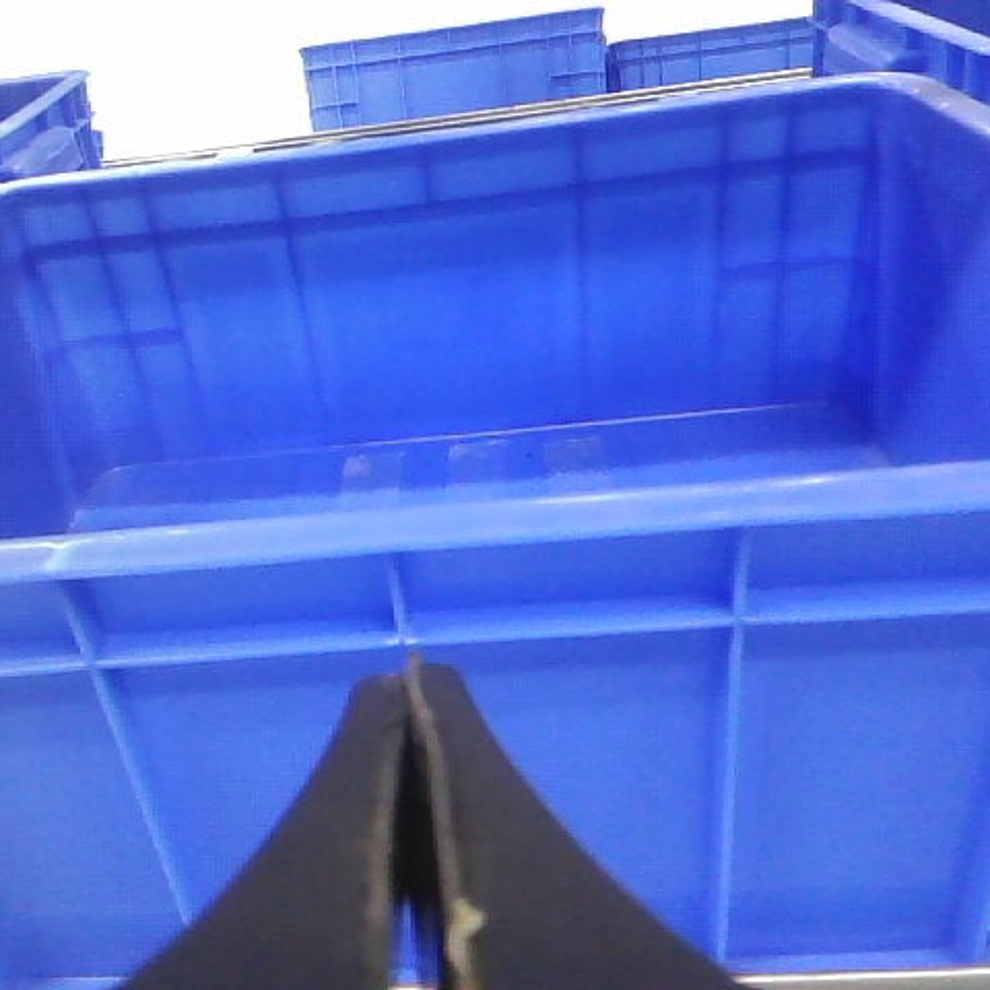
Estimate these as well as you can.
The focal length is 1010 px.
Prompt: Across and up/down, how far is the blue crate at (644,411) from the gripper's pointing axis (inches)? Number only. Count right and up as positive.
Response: [5.1, -3.1]

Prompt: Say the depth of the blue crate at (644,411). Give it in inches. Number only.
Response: 20.2

